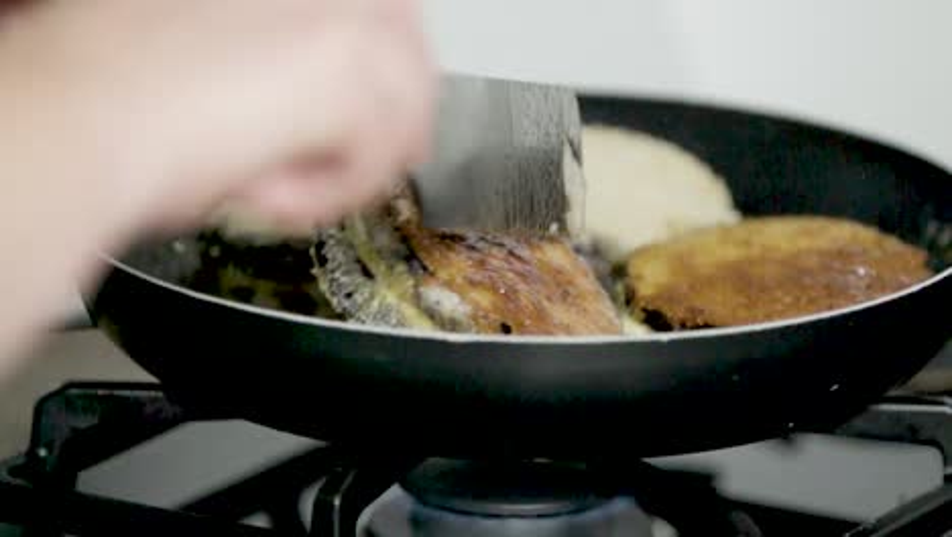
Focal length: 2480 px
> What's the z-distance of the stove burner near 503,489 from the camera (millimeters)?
767
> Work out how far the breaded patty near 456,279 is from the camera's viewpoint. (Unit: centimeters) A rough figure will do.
73
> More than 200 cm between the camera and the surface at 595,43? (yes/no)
No
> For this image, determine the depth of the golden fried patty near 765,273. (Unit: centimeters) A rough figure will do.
82
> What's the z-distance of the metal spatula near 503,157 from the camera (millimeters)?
738
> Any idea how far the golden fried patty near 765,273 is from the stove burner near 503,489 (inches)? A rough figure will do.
5
